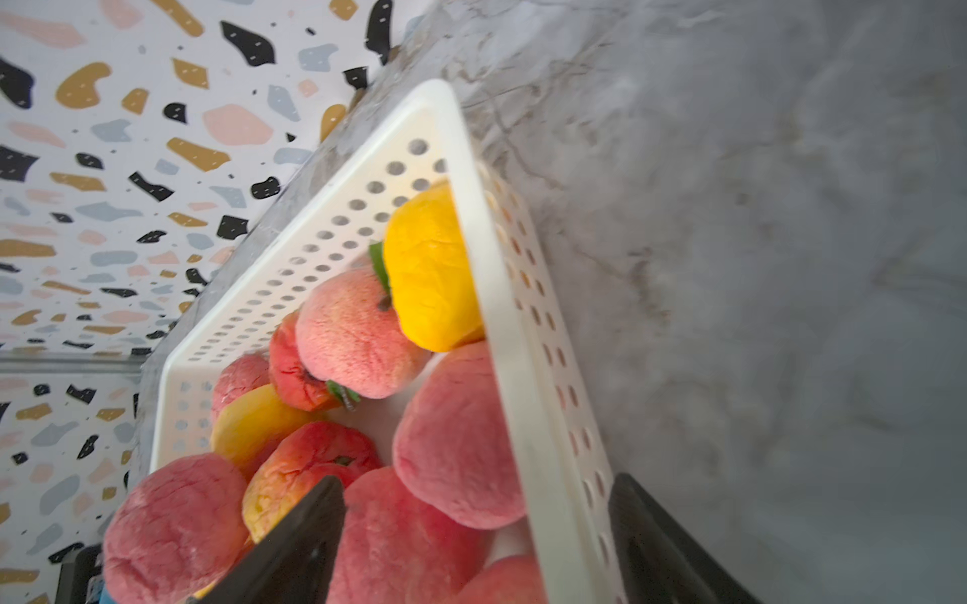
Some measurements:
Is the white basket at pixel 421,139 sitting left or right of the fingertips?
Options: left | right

left

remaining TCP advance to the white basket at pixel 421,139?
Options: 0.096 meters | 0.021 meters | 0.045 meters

0.096 meters

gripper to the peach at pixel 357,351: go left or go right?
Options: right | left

left

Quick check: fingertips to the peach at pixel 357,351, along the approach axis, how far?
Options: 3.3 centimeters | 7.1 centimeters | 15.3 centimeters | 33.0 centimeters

7.1 centimeters

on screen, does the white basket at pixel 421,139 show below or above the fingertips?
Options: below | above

above

